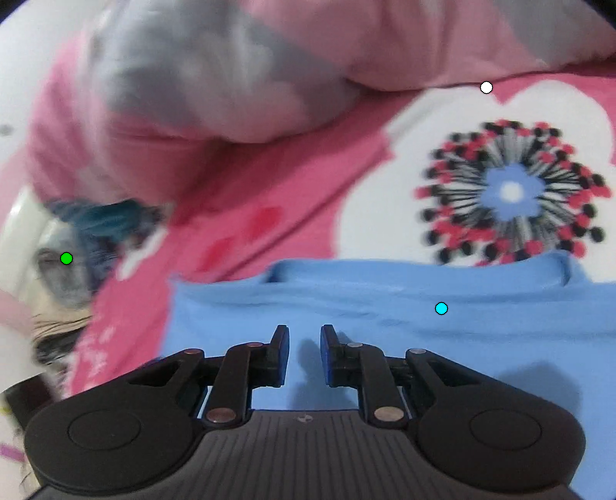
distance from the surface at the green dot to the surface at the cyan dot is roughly 74.7 centimeters
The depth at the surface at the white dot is 17.1 centimeters.
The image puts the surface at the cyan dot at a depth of 13.7 centimeters.
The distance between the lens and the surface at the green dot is 51.1 centimeters.
